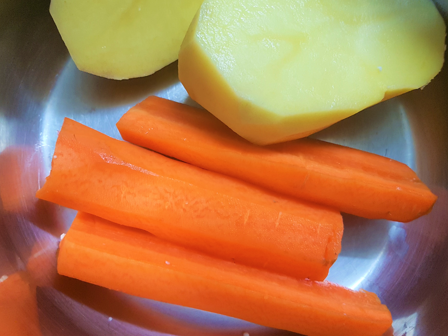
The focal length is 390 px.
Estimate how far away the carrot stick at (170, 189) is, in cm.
15.5
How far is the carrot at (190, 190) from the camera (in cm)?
15.5
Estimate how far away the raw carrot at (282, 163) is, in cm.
16.9
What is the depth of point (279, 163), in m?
0.159
